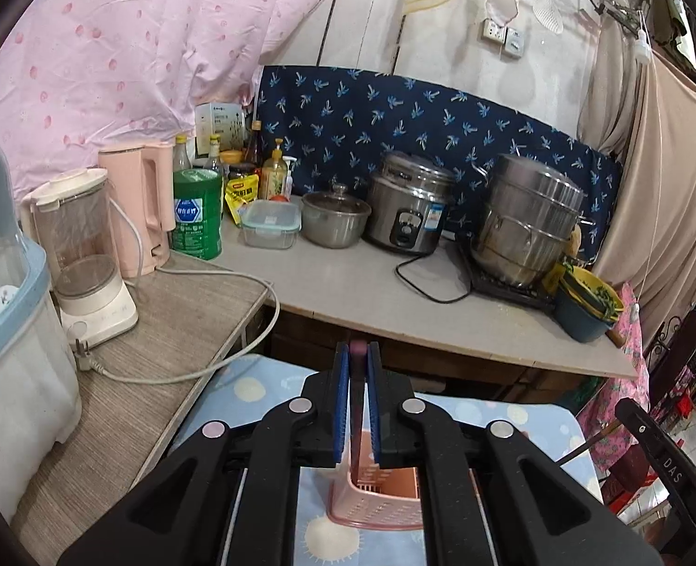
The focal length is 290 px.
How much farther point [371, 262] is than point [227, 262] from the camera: 134 mm.
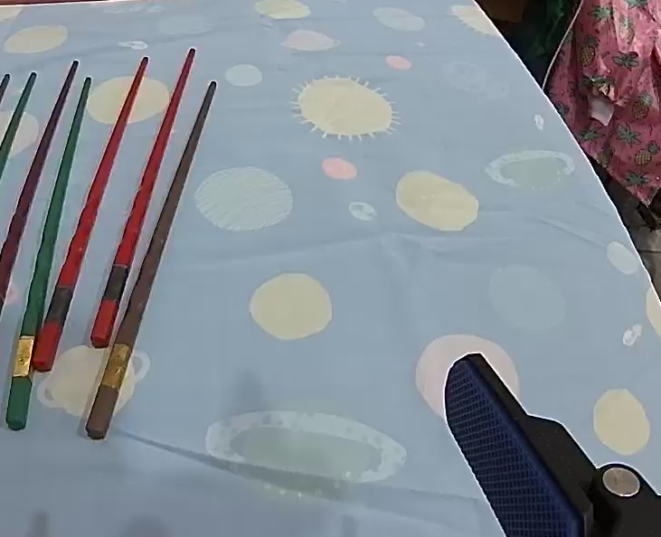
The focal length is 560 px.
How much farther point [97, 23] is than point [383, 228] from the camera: 96 mm.
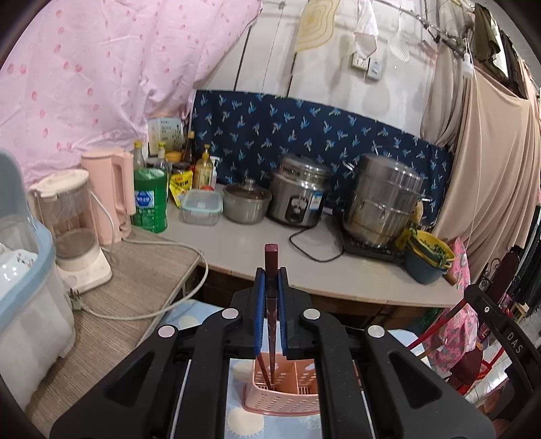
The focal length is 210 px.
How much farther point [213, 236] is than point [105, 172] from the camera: 290 mm.
